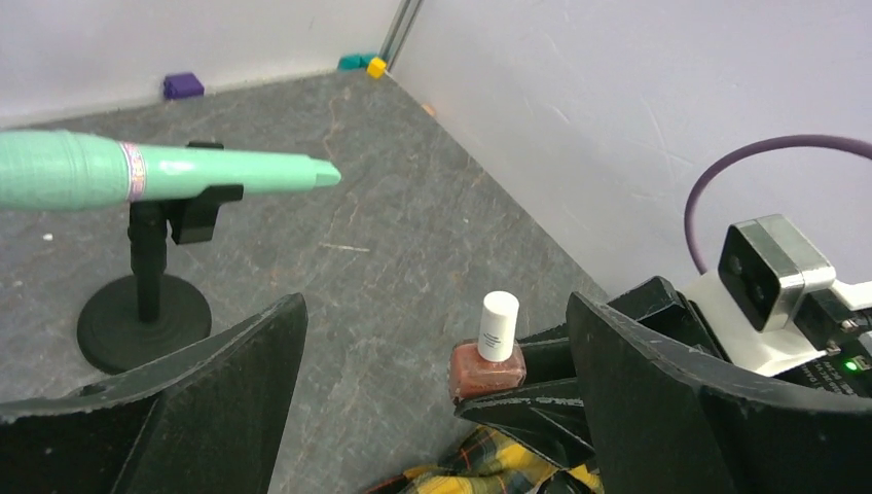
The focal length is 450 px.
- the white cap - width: 1.6 cm
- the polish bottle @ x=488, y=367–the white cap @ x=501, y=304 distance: 3.6 cm
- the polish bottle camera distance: 21.1 cm
